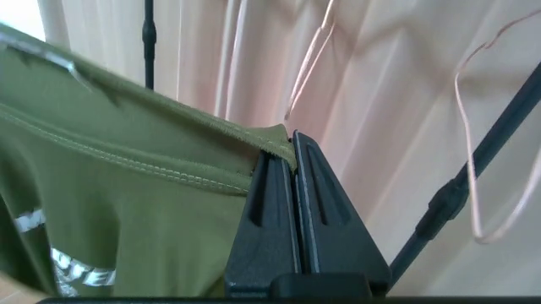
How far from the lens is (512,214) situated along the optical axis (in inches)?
20.32

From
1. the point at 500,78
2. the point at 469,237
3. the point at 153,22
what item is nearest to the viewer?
the point at 500,78

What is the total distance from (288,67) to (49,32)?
1.033 m

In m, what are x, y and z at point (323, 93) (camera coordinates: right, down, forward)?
(0.118, -0.129, 0.593)

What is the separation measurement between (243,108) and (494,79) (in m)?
0.506

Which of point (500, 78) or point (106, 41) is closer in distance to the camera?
point (500, 78)

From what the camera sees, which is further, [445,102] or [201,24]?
[201,24]

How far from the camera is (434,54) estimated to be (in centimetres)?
46.2

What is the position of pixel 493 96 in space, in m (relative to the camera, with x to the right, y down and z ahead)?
(0.367, -0.093, 0.444)

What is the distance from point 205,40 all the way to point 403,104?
485 millimetres

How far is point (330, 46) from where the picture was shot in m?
0.542

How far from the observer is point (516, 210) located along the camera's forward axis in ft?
1.675

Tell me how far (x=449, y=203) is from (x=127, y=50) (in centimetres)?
97.4

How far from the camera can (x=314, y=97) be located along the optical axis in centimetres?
60.6

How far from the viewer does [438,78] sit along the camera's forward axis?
47.5cm

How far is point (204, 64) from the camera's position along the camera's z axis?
2.380ft

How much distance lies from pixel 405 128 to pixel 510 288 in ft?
1.398

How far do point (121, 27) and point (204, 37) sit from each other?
1.206 ft

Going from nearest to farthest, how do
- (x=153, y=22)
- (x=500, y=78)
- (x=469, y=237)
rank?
(x=500, y=78) → (x=469, y=237) → (x=153, y=22)

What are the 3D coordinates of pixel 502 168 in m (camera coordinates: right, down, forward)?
(0.419, 0.027, 0.487)

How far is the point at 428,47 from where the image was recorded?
18.28 inches

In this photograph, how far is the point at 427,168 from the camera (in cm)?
55.3
